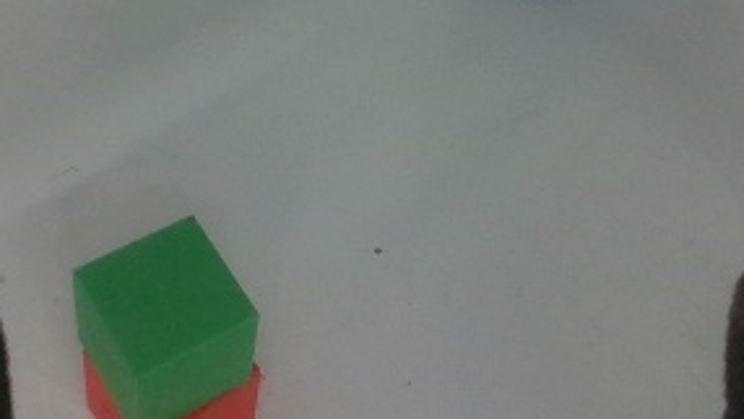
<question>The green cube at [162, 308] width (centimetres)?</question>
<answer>6.2 centimetres.</answer>
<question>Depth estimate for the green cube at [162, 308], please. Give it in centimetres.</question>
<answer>43.3 centimetres.</answer>
